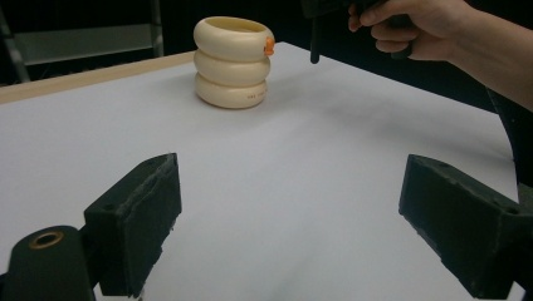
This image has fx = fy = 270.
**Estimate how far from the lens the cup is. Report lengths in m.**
around 0.314 m

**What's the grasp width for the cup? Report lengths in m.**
around 0.095 m

